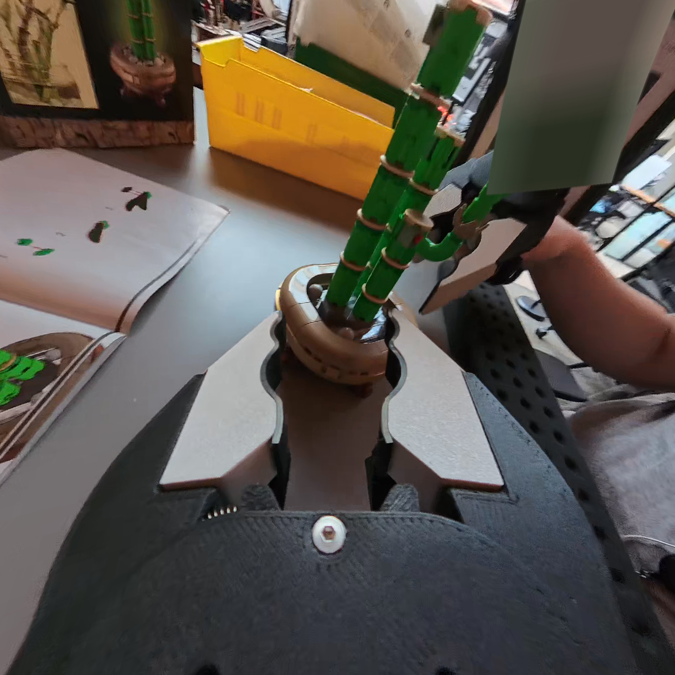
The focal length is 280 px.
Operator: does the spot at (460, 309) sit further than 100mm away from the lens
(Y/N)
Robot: Y
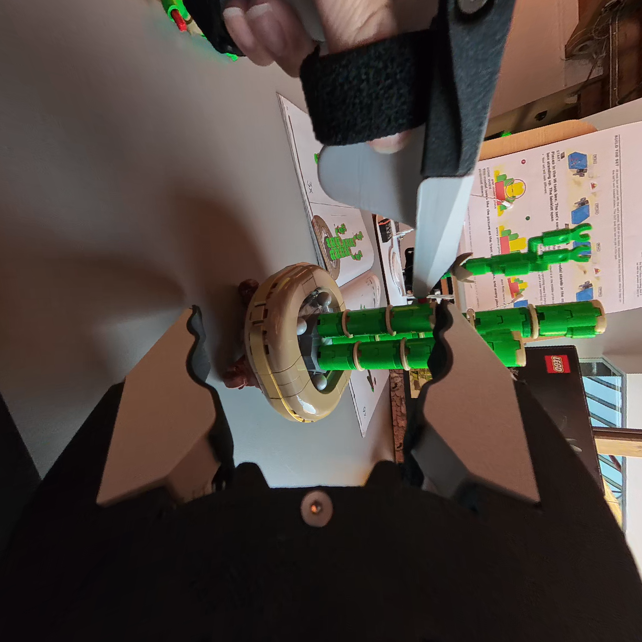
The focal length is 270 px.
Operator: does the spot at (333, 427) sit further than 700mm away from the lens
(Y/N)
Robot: N
